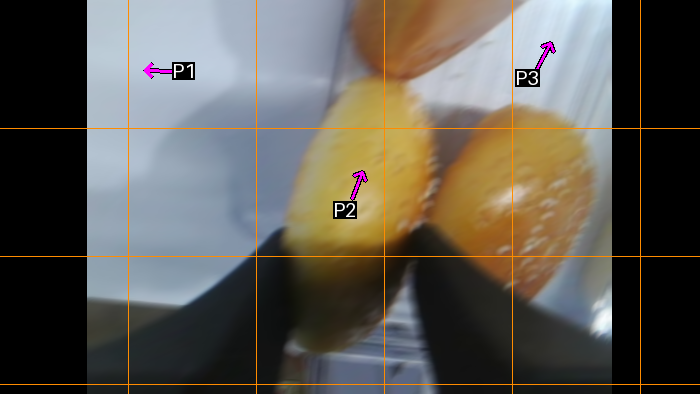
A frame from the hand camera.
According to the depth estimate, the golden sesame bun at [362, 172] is 9.7 centimetres from the camera.
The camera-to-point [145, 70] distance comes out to 16.3 centimetres.
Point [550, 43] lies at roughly 17.2 centimetres from the camera.
